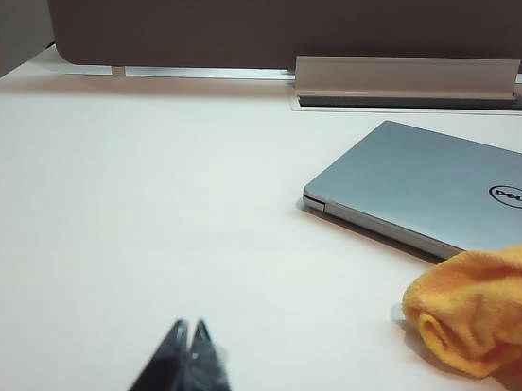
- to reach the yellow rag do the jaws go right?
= Yep
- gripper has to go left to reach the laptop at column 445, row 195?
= Nope
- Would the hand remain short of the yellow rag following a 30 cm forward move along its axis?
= Nope
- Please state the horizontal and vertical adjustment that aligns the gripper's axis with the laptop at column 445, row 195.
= 20.6 cm right; 14.0 cm down
